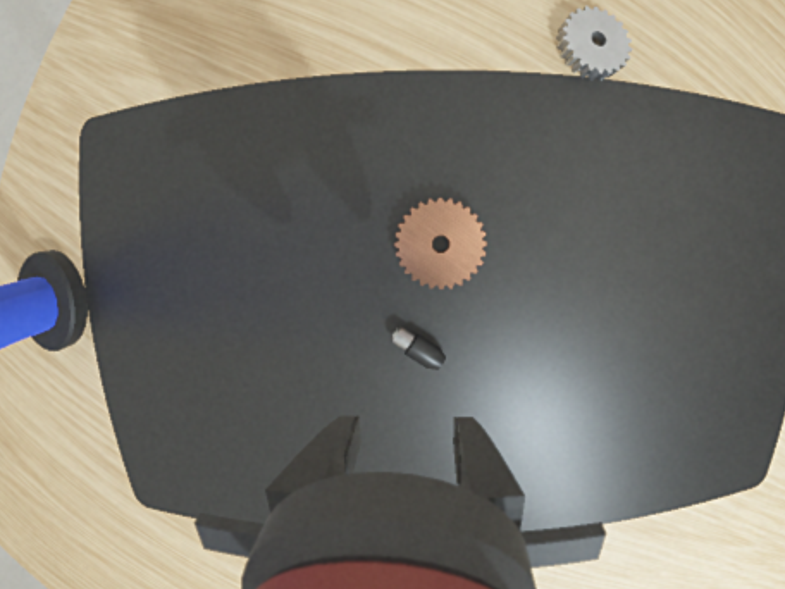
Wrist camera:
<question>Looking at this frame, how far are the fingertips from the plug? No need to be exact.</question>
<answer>Distance from the fingertips to the plug: 0.11 metres.</answer>
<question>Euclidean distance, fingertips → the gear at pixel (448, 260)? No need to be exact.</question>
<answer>The gear at pixel (448, 260) is located 0.13 metres from the end effector's fingertips.</answer>
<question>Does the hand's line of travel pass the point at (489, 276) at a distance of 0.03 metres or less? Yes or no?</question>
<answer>no</answer>
